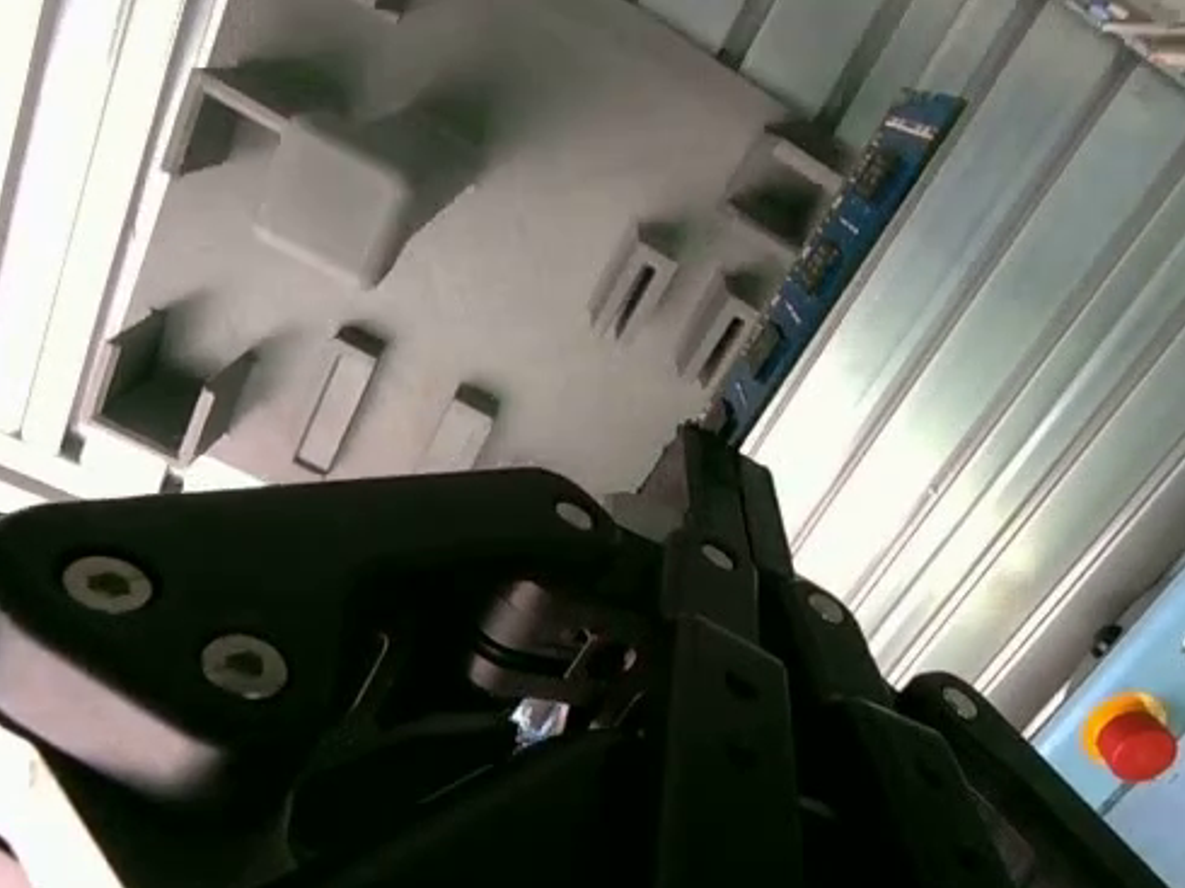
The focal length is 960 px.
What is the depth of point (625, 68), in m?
0.314
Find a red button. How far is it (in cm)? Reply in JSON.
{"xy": [1135, 741], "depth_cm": 38.8}
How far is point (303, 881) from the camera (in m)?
0.066
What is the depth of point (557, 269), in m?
0.343
